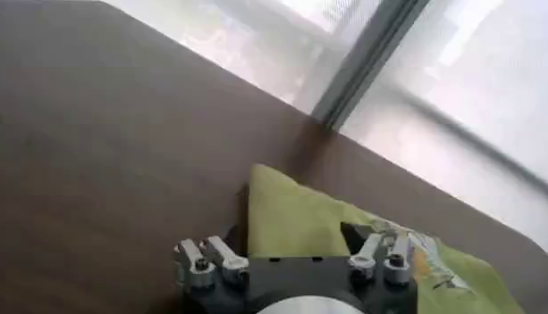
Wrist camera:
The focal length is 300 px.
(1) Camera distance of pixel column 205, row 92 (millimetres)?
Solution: 440 millimetres
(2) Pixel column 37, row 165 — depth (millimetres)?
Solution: 190 millimetres
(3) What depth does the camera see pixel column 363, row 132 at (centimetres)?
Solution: 88 centimetres
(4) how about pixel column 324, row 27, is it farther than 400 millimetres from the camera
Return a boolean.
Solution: true
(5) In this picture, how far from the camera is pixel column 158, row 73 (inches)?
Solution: 16 inches
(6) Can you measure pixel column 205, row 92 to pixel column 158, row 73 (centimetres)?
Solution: 7 centimetres
